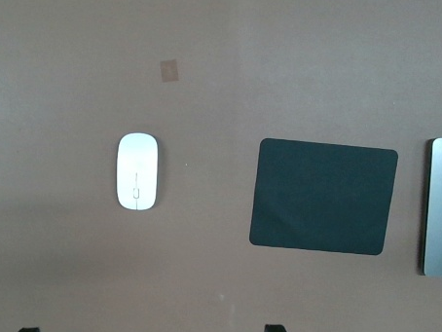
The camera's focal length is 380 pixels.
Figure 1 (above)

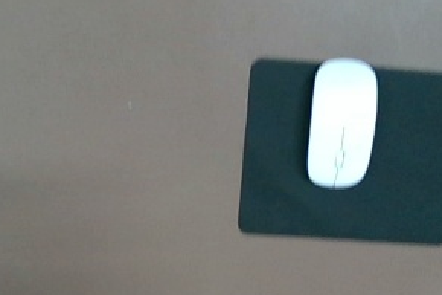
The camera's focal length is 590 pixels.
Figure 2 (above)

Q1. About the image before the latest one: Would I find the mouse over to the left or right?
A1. left

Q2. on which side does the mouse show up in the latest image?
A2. right

